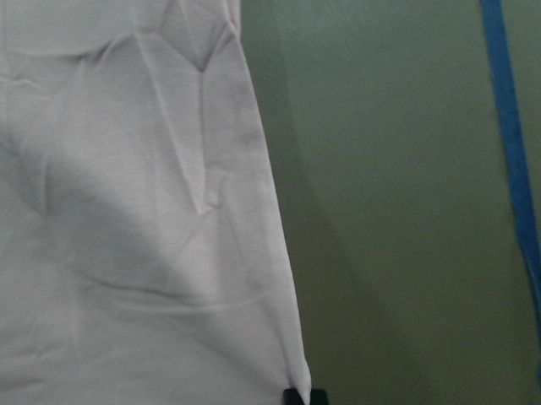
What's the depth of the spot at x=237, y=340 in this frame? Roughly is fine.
173 millimetres
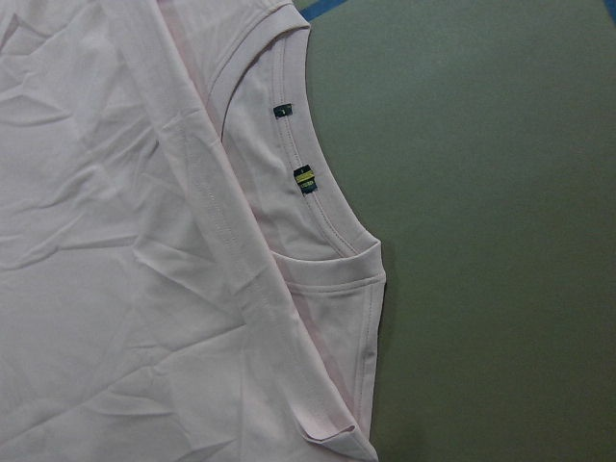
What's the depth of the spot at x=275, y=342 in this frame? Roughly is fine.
296 millimetres
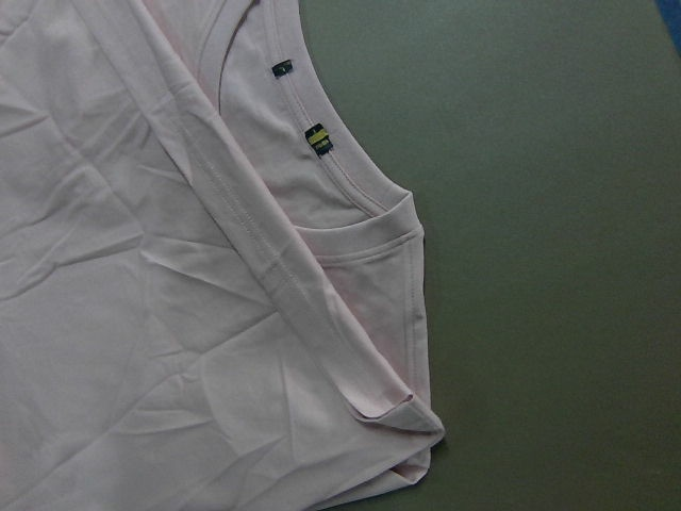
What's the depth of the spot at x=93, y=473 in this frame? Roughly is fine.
333 millimetres
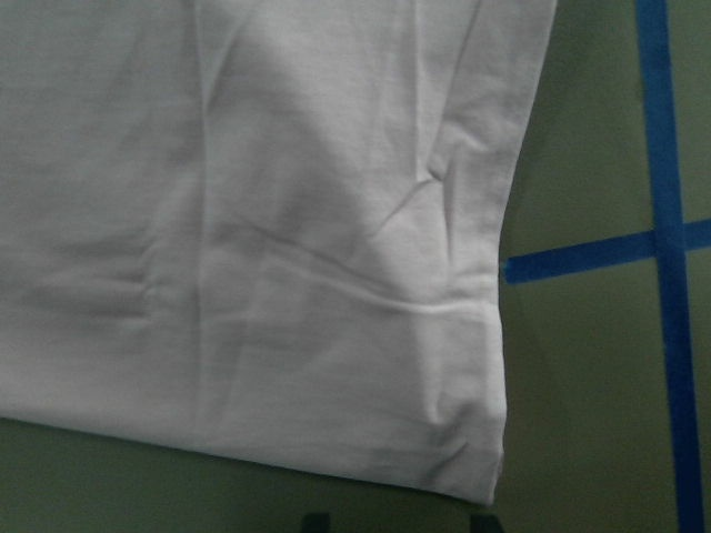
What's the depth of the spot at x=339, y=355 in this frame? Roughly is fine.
181 millimetres
